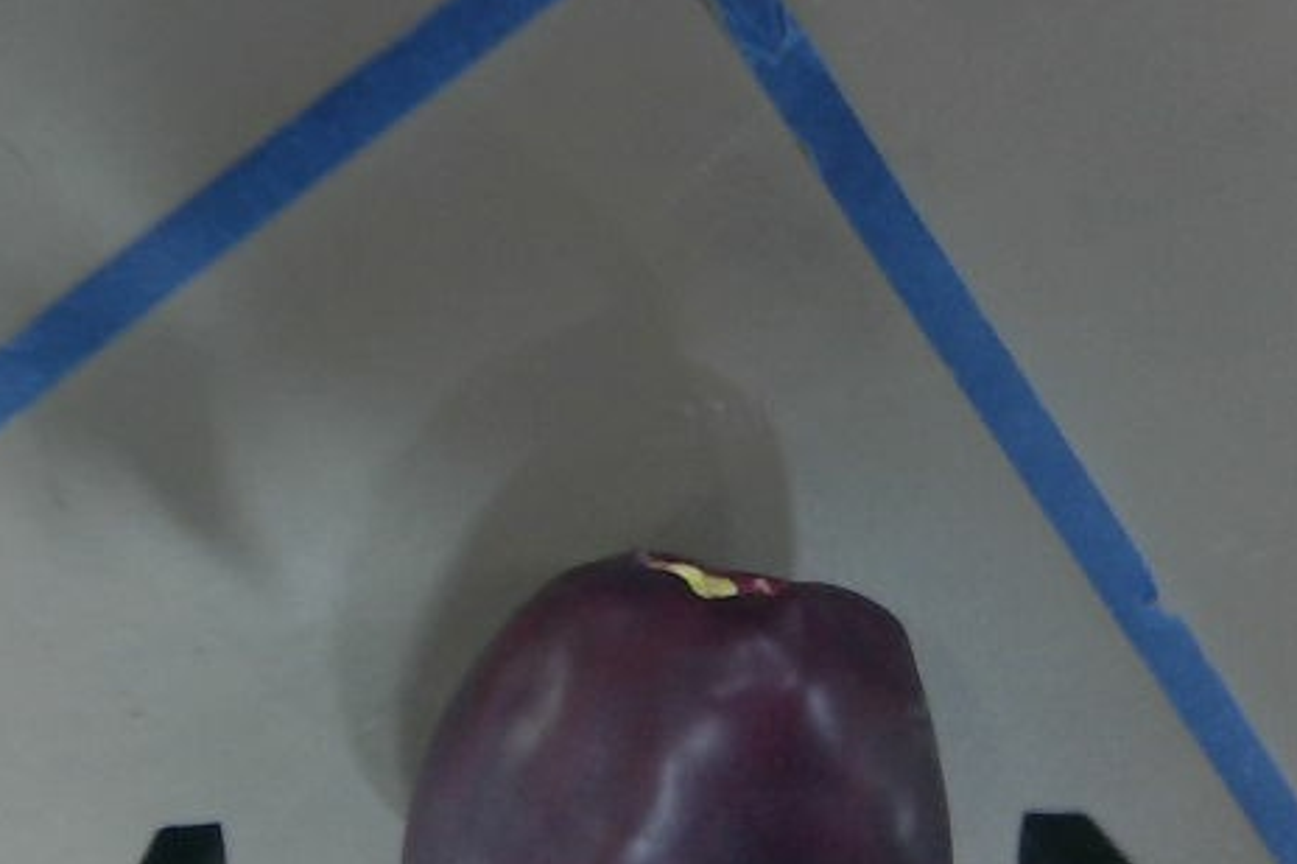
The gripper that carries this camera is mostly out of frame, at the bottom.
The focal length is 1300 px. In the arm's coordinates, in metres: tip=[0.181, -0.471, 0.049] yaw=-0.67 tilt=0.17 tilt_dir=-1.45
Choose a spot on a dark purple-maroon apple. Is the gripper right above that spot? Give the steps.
Dark purple-maroon apple: pixel (677, 823)
Going straight down, the gripper lands at: (607, 828)
Gap right in the picture ≈ 0.009 m
Gap up in the picture ≈ 0.001 m
Picture right, in the arm's axes = (cos(yaw), sin(yaw)) = (cos(-0.67), sin(-0.67)) = (0.784, -0.621)
Picture up, in the arm's axes = (-sin(yaw), cos(yaw)) = (0.621, 0.784)
Move = gap right × picture right + gap up × picture up = 0.009 × (0.784, -0.621) + 0.001 × (0.621, 0.784) = (0.008, -0.005) m
New position = tip + move = (0.181, -0.471) + (0.008, -0.005) = (0.189, -0.476) m
Length of the move = √(0.008² + (-0.005)²) = 0.009 m
Lined up (within 0.02 m)? 0.009 < 0.02, so yes
